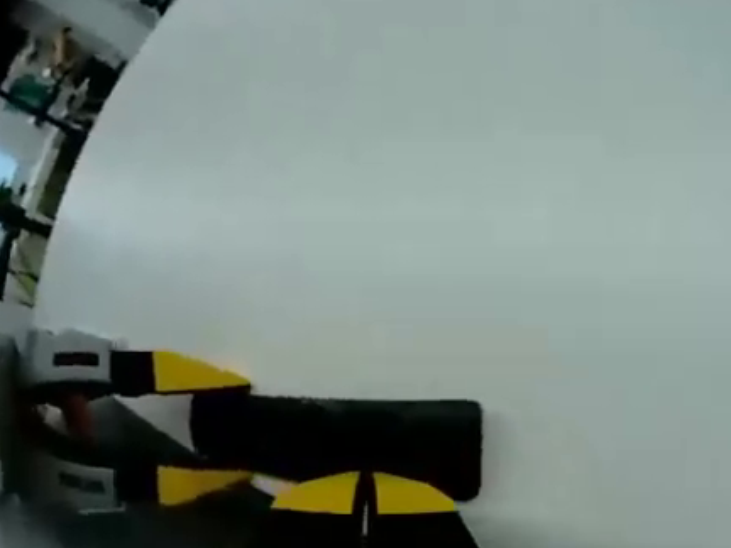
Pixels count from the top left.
Which is further into the scene, the surface at (655,222) or the surface at (239,95)? the surface at (239,95)
Is it the surface at (533,36) or the surface at (630,188) that's farther from the camera? the surface at (533,36)
Give me the range from the camera to the surface at (594,151). (in cm) No need to be exact. 13 centimetres
The surface at (579,213) — depth? (in cm) No need to be exact. 13 centimetres
I want to know how far the surface at (572,339) is from the camera. (in cm) No need to be exact. 12 centimetres
What distance is there between the surface at (630,188) and the surface at (594,151)? (in cm) No need to be exact. 2 centimetres
